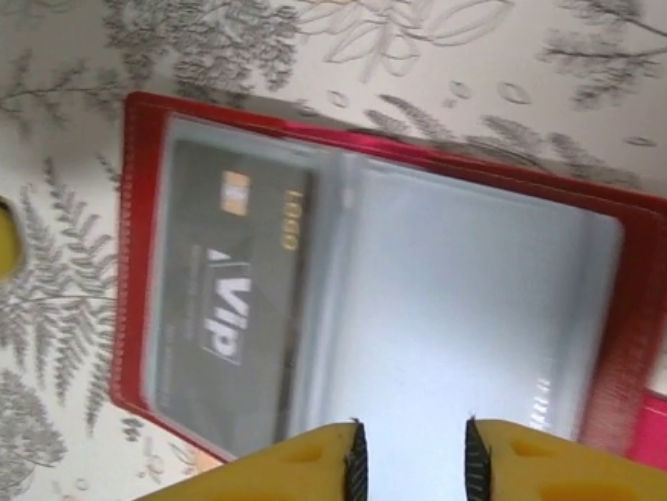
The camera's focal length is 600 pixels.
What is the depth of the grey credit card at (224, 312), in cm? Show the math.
Physical size: about 8.8 cm
Edge pixels: (213, 445), (239, 147)
Size in the image = sqrt((239 - 213)^2 + (445 - 147)^2) = 299 px
Depth = focal length * physical size / size in the image = 600 * 8.8 / 299 = 17.7 cm
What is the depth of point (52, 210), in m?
0.217
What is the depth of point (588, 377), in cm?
12.4
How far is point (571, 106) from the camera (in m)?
0.129
